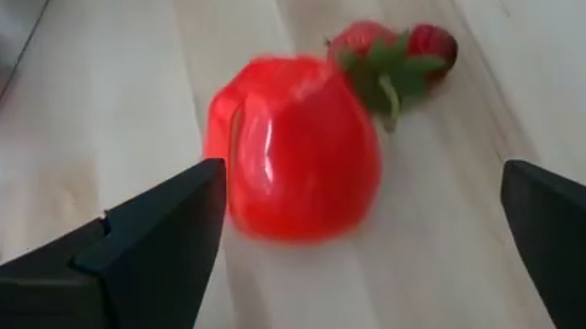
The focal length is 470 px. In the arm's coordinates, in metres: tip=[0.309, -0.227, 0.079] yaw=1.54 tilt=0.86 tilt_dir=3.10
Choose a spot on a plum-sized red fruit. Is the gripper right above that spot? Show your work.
Plum-sized red fruit: at (289, 145)
Going straight down, the gripper lands at: (353, 228)
Offset right in the image ≈ -0.020 m
Offset up in the image ≈ 0.018 m
Image right, in the arm's axes = (cos(yaw), sin(yaw)) = (cos(1.54), sin(1.54)) = (0.031, 1.000)
Image up, in the arm's axes = (-sin(yaw), cos(yaw)) = (-1.000, 0.031)
Move = offset right · image right + offset up · image up = -0.020 · (0.031, 1.000) + 0.018 · (-1.000, 0.031) = (-0.019, -0.019) m
Goal = tip + move = (0.309, -0.227) + (-0.019, -0.019) = (0.290, -0.246) m
Length of the move = √((-0.019)² + (-0.019)²) = 0.027 m
Lined up (within 0.02 m)? 0.027 ≥ 0.02, so no
